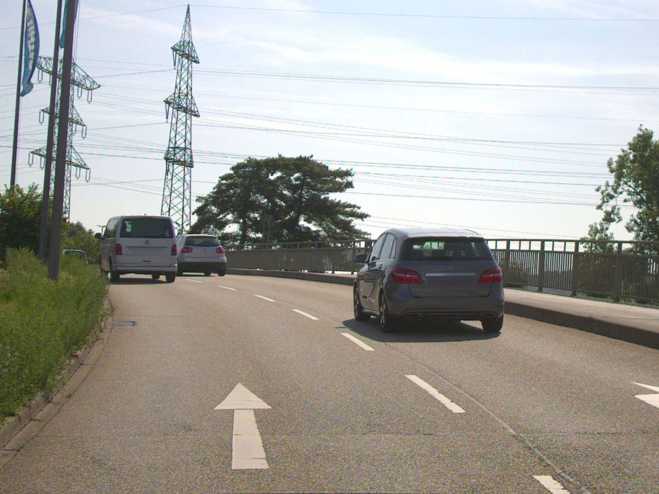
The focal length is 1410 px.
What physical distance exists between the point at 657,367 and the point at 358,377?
11.6ft

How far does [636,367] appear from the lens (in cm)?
1584

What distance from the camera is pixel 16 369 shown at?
32.0 feet

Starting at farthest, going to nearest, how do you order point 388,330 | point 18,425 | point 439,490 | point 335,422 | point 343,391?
point 388,330
point 343,391
point 335,422
point 18,425
point 439,490

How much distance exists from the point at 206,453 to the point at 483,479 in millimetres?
1997

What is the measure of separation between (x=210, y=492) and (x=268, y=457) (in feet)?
3.64

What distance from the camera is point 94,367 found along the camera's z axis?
609 inches

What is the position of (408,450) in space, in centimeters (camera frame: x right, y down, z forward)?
(54, 139, 970)

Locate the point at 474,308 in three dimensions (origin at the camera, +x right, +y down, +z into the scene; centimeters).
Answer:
(199, 83, 1935)

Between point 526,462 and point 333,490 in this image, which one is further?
point 526,462

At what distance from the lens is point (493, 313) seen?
63.7ft

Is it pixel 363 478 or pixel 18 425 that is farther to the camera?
pixel 18 425

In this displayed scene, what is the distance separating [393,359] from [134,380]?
11.9ft

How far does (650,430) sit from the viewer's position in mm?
10722

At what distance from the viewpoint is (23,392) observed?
31.1 feet

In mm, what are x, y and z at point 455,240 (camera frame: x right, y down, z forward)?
(1751, -89, 19647)

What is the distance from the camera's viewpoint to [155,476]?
8.80m

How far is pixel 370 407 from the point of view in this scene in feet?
39.8

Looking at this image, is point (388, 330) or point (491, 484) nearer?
point (491, 484)

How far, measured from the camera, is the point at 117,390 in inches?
522

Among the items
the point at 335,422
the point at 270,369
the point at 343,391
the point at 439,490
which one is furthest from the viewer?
the point at 270,369

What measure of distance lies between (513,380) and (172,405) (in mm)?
3884

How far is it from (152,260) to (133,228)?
1018 mm
